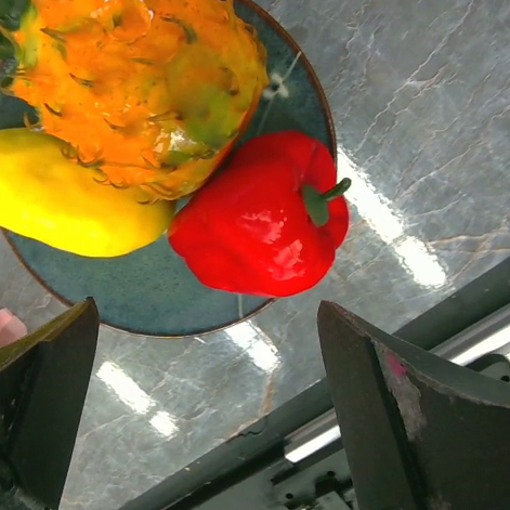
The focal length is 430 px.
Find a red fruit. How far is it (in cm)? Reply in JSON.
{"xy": [258, 212], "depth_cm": 17.9}
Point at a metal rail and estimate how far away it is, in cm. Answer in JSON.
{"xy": [314, 440], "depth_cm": 32.5}
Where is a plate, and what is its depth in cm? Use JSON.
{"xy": [128, 293], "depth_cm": 28.4}
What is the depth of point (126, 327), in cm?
28.1
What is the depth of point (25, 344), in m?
0.102
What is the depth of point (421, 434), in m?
0.076
